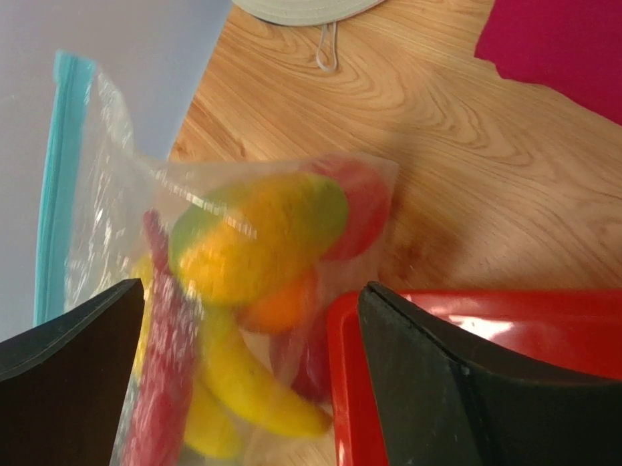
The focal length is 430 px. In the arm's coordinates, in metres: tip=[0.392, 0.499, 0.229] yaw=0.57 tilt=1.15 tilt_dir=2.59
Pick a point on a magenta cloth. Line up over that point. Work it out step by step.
Magenta cloth: at (599, 61)
Spot straight below the gripper: (460, 279)
Error right in the image ≈ 0.086 m
Error up in the image ≈ 0.112 m
Image right, in the arm's axes = (cos(yaw), sin(yaw)) = (cos(0.57), sin(0.57)) = (0.842, 0.540)
Image up, in the arm's axes = (-sin(yaw), cos(yaw)) = (-0.540, 0.842)
Move = error right × image right + error up × image up = 0.086 × (0.842, 0.540) + 0.112 × (-0.540, 0.842) = (0.012, 0.141) m
New position = tip + move = (0.392, 0.499) + (0.012, 0.141) = (0.404, 0.640) m
Length of the move = √(0.012² + 0.141²) = 0.142 m
Lined up before the move (within 0.02 m)? 0.142 ≥ 0.02, so no
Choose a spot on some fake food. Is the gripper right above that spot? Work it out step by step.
Fake food: at (259, 241)
Spot straight below the gripper: (460, 279)
Error right in the image ≈ -0.058 m
Error up in the image ≈ 0.023 m
Image right, in the arm's axes = (cos(yaw), sin(yaw)) = (cos(0.57), sin(0.57)) = (0.842, 0.540)
Image up, in the arm's axes = (-sin(yaw), cos(yaw)) = (-0.540, 0.842)
Move = error right × image right + error up × image up = -0.058 × (0.842, 0.540) + 0.023 × (-0.540, 0.842) = (-0.061, -0.012) m
New position = tip + move = (0.392, 0.499) + (-0.061, -0.012) = (0.331, 0.487) m
Length of the move = √((-0.061)² + (-0.012)²) = 0.062 m
Lined up (within 0.02 m)? 0.062 ≥ 0.02, so no
